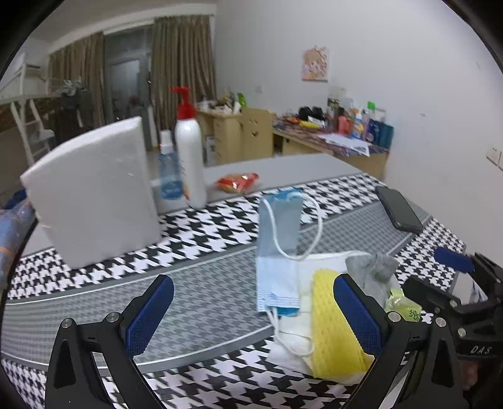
The longest side of the red snack bag @ [238, 183] is approximately 2.9 in.
Between the red snack bag @ [238, 183] and the white foam block @ [90, 192], the one that lies farther from the camera is the red snack bag.
The segment joining the red snack bag @ [238, 183] and the white foam block @ [90, 192] has a length of 9.9 in.
